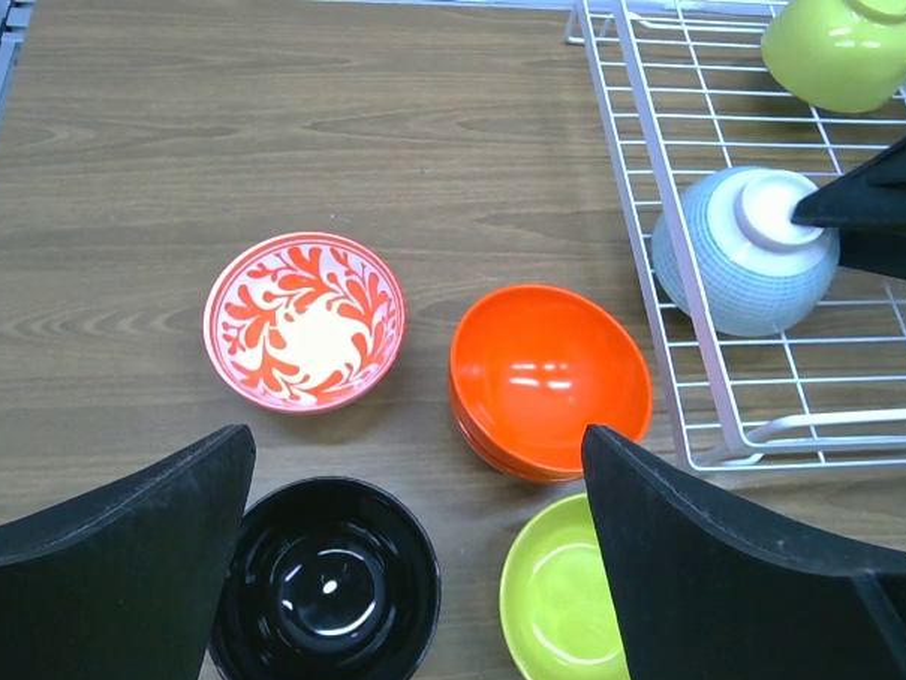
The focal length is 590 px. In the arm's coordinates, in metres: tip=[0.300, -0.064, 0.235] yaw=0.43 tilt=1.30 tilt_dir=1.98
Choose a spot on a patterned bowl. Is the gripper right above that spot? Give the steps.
Patterned bowl: at (306, 318)
Going straight down, the gripper lands at: (403, 538)
Offset right in the image: about -0.066 m
Offset up in the image: about 0.142 m
Image right, in the arm's axes = (cos(yaw), sin(yaw)) = (cos(0.43), sin(0.43)) = (0.909, 0.417)
Image up, in the arm's axes = (-sin(yaw), cos(yaw)) = (-0.417, 0.909)
Move = offset right * image right + offset up * image up = -0.066 * (0.909, 0.417) + 0.142 * (-0.417, 0.909) = (-0.119, 0.102) m
Goal = tip + move = (0.300, -0.064) + (-0.119, 0.102) = (0.181, 0.038) m
Distance to move = sqrt((-0.119)^2 + 0.102^2) = 0.157 m
Lined up (within 0.02 m)? 0.157 >= 0.02, so no
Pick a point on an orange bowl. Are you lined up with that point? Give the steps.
Orange bowl: at (545, 366)
Going straight down, the gripper lands at: (403, 538)
Offset right in the image: about 0.082 m
Offset up in the image: about 0.099 m
Image right, in the arm's axes = (cos(yaw), sin(yaw)) = (cos(0.43), sin(0.43)) = (0.909, 0.417)
Image up, in the arm's axes = (-sin(yaw), cos(yaw)) = (-0.417, 0.909)
Move = offset right * image right + offset up * image up = 0.082 * (0.909, 0.417) + 0.099 * (-0.417, 0.909) = (0.033, 0.124) m
Goal = tip + move = (0.300, -0.064) + (0.033, 0.124) = (0.333, 0.060) m
Distance to move = sqrt(0.033^2 + 0.124^2) = 0.128 m
Lined up (within 0.02 m)? 0.128 >= 0.02, so no
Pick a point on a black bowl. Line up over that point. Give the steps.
Black bowl: at (328, 607)
Going straight down, the gripper lands at: (403, 538)
Offset right in the image: about -0.039 m
Offset up in the image: about -0.032 m
Image right, in the arm's axes = (cos(yaw), sin(yaw)) = (cos(0.43), sin(0.43)) = (0.909, 0.417)
Image up, in the arm's axes = (-sin(yaw), cos(yaw)) = (-0.417, 0.909)
Move = offset right * image right + offset up * image up = -0.039 * (0.909, 0.417) + (-0.032) * (-0.417, 0.909) = (-0.022, -0.045) m
Goal = tip + move = (0.300, -0.064) + (-0.022, -0.045) = (0.278, -0.109) m
Distance to move = sqrt((-0.022)^2 + (-0.045)^2) = 0.050 m
Lined up before the move (within 0.02 m)? 0.050 >= 0.02, so no
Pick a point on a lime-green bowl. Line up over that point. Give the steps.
Lime-green bowl: at (559, 620)
Going straight down, the gripper lands at: (403, 538)
Offset right in the image: about 0.090 m
Offset up in the image: about -0.039 m
Image right, in the arm's axes = (cos(yaw), sin(yaw)) = (cos(0.43), sin(0.43)) = (0.909, 0.417)
Image up, in the arm's axes = (-sin(yaw), cos(yaw)) = (-0.417, 0.909)
Move = offset right * image right + offset up * image up = 0.090 * (0.909, 0.417) + (-0.039) * (-0.417, 0.909) = (0.098, 0.002) m
Goal = tip + move = (0.300, -0.064) + (0.098, 0.002) = (0.398, -0.062) m
Distance to move = sqrt(0.098^2 + 0.002^2) = 0.098 m
Lined up before the move (within 0.02 m)? 0.098 >= 0.02, so no
